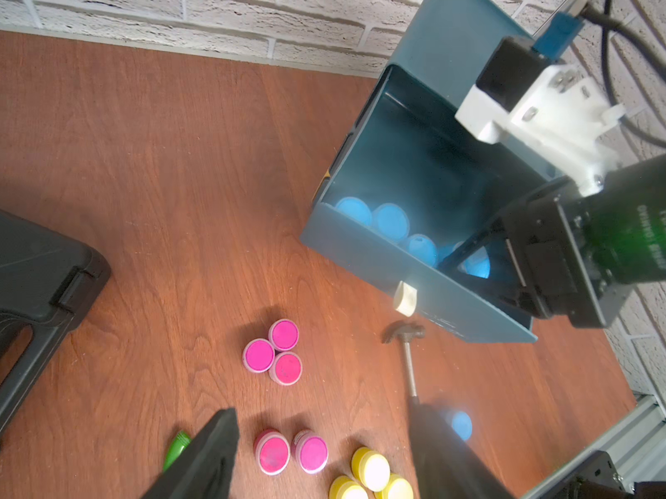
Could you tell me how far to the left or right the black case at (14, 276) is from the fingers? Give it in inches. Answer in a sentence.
Lining my fingers up with the black case at (14, 276) takes a sideways move of 10.0 inches to the left.
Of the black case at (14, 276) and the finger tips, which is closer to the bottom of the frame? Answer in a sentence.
The finger tips are closer to the bottom edge than the black case at (14, 276).
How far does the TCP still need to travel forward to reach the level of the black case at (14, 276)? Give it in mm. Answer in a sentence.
The approach depth from the fingertips to the black case at (14, 276) is about 135 millimetres.
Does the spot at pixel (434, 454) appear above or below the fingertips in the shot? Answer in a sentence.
The spot at pixel (434, 454) appears below the fingertips in the shot.
